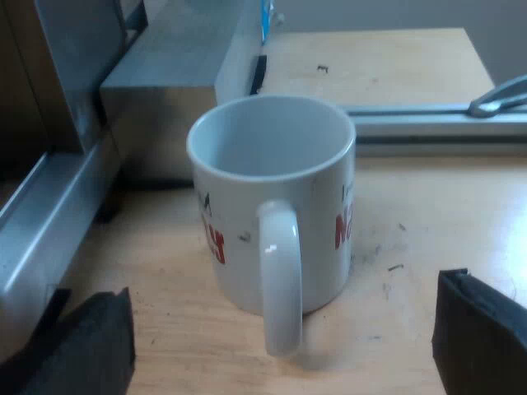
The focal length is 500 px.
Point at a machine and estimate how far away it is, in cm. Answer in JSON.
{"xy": [49, 206], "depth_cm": 28.0}
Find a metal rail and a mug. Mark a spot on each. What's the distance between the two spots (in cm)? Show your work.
Metal rail: pixel (436, 123), depth ~ 37.2 cm
Mug: pixel (272, 206), depth ~ 22.0 cm
Difference in the image plane ~ 13.6 cm
Depth difference = 37.2 - 22.0 = 15.2 cm
Total distance = sqrt(difference in the image plane**2 + depth difference**2) = sqrt(13.6**2 + 15.2**2) = 20.4 cm
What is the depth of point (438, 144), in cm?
38.2
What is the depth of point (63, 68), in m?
0.296
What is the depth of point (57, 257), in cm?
27.7
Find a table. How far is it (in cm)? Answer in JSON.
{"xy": [445, 222], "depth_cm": 32.8}
